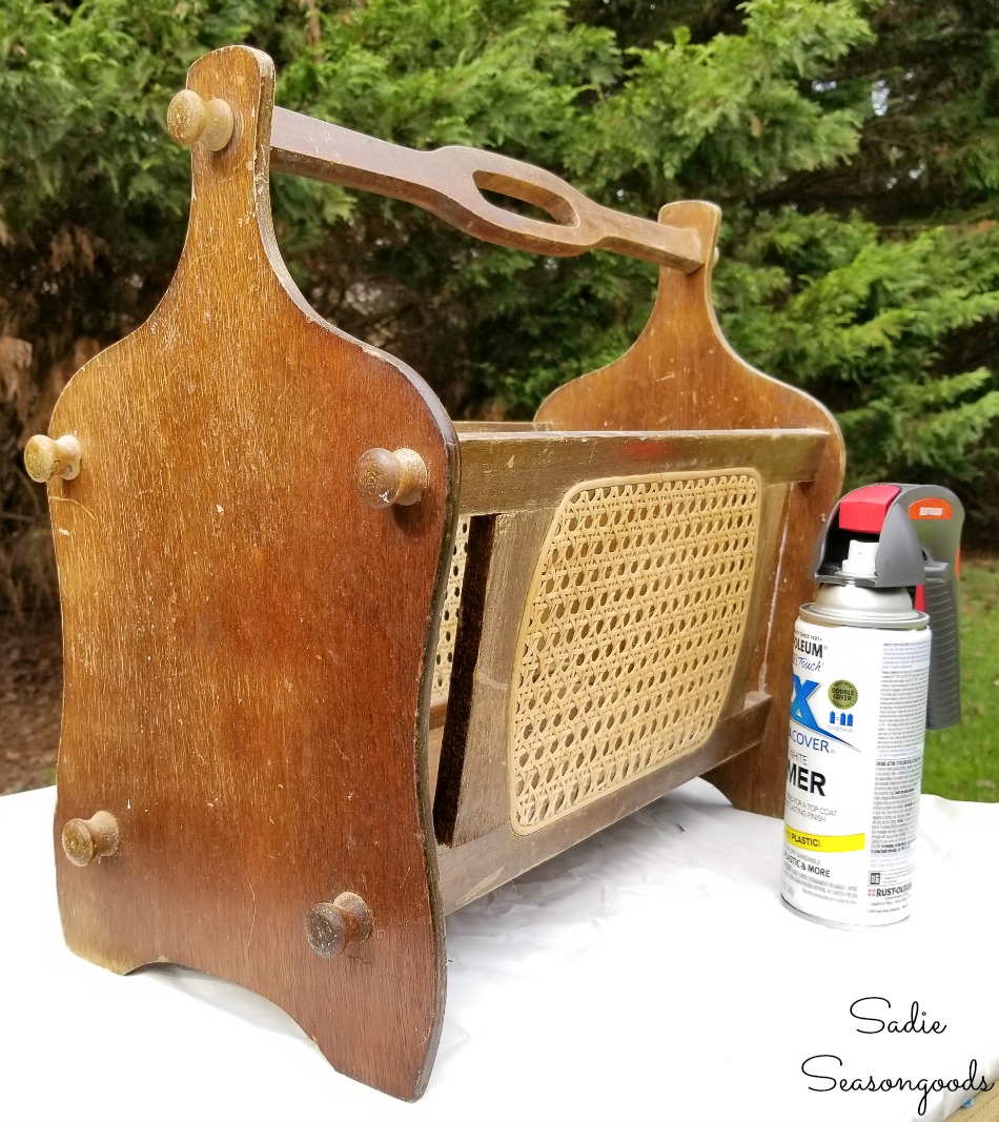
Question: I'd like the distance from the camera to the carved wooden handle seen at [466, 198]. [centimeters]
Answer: 79.4 centimeters

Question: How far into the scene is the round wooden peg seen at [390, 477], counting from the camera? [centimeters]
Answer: 59.8 centimeters

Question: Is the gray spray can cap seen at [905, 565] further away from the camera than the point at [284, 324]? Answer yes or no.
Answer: Yes

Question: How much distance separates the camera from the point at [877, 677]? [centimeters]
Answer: 73.1 centimeters

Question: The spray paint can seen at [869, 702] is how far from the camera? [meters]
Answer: 0.733 meters

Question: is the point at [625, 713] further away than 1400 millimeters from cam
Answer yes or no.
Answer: No

